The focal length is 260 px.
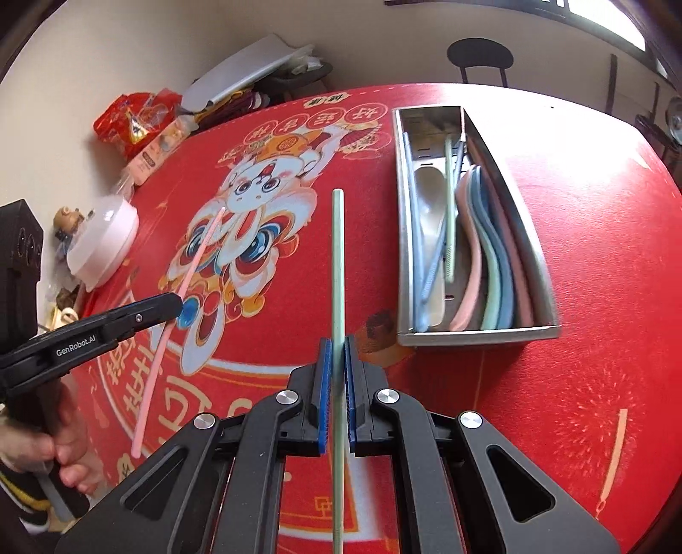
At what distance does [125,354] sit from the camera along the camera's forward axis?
0.865ft

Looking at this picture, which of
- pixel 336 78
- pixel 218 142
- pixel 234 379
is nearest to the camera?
pixel 234 379

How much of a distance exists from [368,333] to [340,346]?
6.7 centimetres

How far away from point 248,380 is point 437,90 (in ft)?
1.707

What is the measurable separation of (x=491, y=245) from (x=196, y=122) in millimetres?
954

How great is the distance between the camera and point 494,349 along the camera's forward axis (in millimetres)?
150

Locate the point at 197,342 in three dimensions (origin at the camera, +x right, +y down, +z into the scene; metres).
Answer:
(-0.138, 0.058, 0.232)

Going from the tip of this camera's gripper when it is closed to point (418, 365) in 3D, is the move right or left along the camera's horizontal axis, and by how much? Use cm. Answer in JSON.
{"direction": "right", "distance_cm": 5.3}

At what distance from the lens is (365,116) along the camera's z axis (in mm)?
353

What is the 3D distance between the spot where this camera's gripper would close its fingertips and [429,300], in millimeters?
73

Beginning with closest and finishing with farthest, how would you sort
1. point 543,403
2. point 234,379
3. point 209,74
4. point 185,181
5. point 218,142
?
point 543,403 < point 234,379 < point 185,181 < point 218,142 < point 209,74

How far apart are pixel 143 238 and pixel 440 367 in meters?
0.526

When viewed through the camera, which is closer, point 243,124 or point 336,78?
point 243,124

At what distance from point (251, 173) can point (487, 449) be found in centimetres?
41.1

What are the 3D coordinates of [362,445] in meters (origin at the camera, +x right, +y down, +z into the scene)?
(0.007, 0.046, 0.065)

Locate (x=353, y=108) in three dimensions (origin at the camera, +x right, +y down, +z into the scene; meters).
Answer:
(0.030, -0.305, 0.383)

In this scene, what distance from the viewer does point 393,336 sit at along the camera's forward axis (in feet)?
0.586

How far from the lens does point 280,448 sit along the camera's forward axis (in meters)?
0.066

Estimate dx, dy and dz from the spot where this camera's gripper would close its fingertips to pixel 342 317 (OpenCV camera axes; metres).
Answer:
(0.002, -0.020, 0.001)

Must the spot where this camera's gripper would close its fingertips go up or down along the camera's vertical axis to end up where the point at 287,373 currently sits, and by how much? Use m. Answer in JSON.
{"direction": "down", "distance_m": 0.031}

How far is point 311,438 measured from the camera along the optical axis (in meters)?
0.066

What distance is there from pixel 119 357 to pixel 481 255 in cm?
43.7

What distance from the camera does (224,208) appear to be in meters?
0.334

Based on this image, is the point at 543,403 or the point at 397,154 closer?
the point at 543,403

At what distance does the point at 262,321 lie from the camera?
219 mm

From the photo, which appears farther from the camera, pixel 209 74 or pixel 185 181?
pixel 209 74

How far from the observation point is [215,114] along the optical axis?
685 mm
